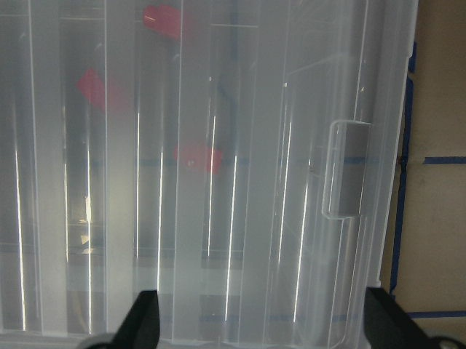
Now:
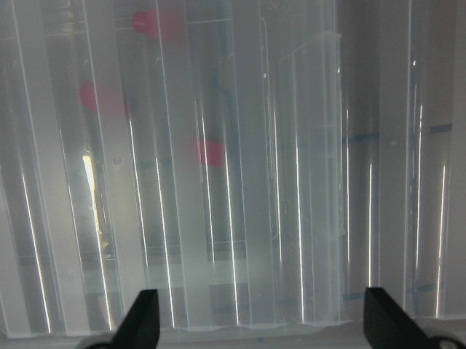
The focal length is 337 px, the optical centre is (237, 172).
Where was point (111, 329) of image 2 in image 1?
[90, 332]
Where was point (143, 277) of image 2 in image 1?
[131, 278]
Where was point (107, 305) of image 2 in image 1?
[89, 306]
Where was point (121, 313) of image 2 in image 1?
[104, 315]
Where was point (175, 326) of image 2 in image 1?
hidden
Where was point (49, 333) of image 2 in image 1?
[24, 331]
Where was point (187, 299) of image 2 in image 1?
[175, 307]
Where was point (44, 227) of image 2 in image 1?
[33, 216]
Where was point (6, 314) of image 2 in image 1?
out of view
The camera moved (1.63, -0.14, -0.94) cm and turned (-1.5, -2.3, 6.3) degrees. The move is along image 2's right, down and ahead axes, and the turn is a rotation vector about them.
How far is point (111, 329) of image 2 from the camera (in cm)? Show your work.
In image 1: (90, 332)
Lens distortion: small
Without the rotation = (90, 332) rotated by (1.5, 2.3, -6.3) degrees = (125, 333)
Disparity in x = 125 - 111 = 14 px
Pixels from centre = 125 - 237 = -112 px
Depth = (focal length * move right - pixels from centre * move ahead) / disparity = (337 * 1.63 - (-112) * (-0.94)) / 14 = (549.31 - 105.28) / 14 = 444.03 / 14 = 31.7 cm
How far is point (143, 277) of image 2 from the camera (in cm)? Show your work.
In image 1: (131, 278)
Lens distortion: small
Without the rotation = (131, 278) rotated by (1.5, 2.3, -6.3) degrees = (158, 277)
Disparity in x = 158 - 143 = 15 px
Pixels from centre = 158 - 237 = -79 px
Depth = (focal length * move right - pixels from centre * move ahead) / disparity = (337 * 1.63 - (-79) * (-0.94)) / 15 = (549.31 - 74.26) / 15 = 475.05 / 15 = 31.7 cm
